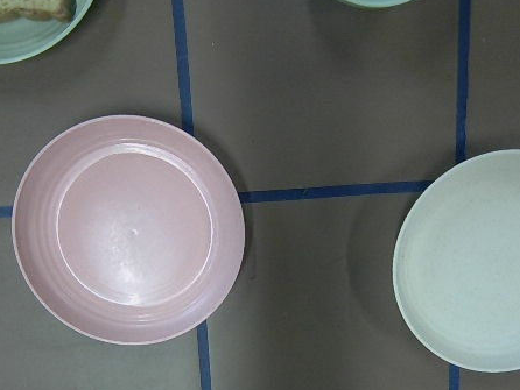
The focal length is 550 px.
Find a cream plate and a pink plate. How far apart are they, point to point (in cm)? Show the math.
Cream plate: pixel (501, 261), depth ~ 50.4 cm
Pink plate: pixel (127, 228), depth ~ 49.7 cm
Gap across the image ~ 34.6 cm
Depth gap = 50.4 - 49.7 = 0.7 cm
Total distance = sqrt(gap across the image**2 + depth gap**2) = sqrt(34.6**2 + 0.7**2) = 34.6 cm
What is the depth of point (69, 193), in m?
0.488
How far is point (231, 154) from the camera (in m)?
0.487
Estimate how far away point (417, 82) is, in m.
0.473
